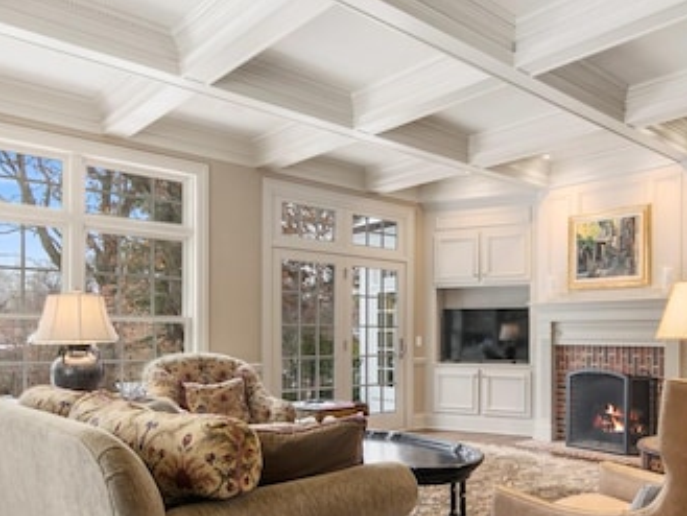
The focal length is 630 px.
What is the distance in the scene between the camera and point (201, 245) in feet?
19.0

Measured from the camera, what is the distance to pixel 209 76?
4058mm

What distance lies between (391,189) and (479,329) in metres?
1.89

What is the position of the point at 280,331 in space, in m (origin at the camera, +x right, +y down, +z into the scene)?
(-0.57, 0.72, 6.19)

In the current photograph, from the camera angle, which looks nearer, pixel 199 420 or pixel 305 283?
pixel 199 420

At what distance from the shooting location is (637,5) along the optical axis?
2.99 meters

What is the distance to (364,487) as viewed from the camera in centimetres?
199

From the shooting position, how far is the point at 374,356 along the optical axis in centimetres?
699

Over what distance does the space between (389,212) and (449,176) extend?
3.32 ft

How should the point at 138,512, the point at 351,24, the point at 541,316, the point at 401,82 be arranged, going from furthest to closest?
the point at 541,316 > the point at 401,82 > the point at 351,24 > the point at 138,512

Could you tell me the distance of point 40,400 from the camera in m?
2.49

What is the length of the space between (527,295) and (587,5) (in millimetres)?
4112

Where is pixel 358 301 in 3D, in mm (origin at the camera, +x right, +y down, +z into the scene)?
(188, 492, 6916)

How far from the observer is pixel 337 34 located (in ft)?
12.8

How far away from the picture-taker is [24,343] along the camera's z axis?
16.7 feet

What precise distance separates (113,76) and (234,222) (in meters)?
1.64

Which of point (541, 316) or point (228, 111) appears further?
point (541, 316)

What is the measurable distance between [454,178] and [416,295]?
1396 millimetres

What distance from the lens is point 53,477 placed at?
6.26 ft

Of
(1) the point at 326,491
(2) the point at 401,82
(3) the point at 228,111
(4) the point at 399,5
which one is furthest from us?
(3) the point at 228,111

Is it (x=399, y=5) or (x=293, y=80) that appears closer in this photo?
(x=399, y=5)

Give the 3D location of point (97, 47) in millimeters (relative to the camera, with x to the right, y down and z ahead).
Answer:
(-1284, -1110, 3832)

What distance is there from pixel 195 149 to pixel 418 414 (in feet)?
12.1
